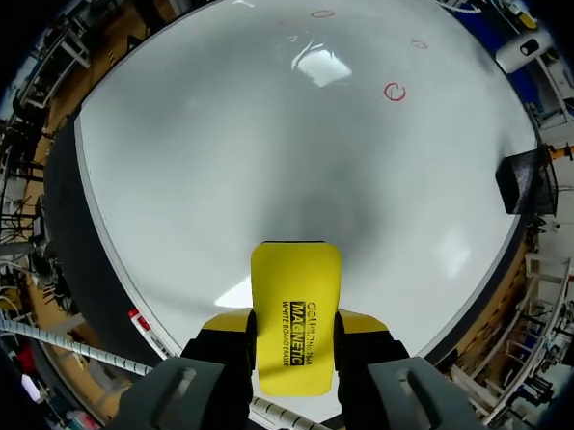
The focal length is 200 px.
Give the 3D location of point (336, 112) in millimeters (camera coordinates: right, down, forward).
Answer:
(44, -95, 167)

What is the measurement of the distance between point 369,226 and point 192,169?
16.1 centimetres

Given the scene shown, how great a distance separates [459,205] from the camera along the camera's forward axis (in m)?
0.167

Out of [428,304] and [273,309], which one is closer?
[273,309]

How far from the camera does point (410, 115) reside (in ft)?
0.555

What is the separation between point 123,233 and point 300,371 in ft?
0.667

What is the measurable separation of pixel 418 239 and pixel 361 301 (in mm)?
80

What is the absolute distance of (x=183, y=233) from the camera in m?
0.160

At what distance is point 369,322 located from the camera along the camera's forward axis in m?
0.086

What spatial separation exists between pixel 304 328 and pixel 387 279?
0.340 ft

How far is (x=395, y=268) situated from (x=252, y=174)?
0.151 m

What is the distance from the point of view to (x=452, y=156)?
0.169 meters

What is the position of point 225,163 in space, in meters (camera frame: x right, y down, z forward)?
(-0.052, -0.044, 0.163)

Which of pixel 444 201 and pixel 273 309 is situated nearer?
pixel 273 309

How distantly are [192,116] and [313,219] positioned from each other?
15.1cm

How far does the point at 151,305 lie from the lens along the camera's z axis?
6.15 inches

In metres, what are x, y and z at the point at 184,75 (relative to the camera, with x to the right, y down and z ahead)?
(-0.116, -0.158, 0.168)

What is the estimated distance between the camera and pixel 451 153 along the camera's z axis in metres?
0.169

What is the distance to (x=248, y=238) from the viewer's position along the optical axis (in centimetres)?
16.1

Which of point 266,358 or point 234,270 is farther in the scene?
point 234,270

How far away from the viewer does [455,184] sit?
0.550 ft
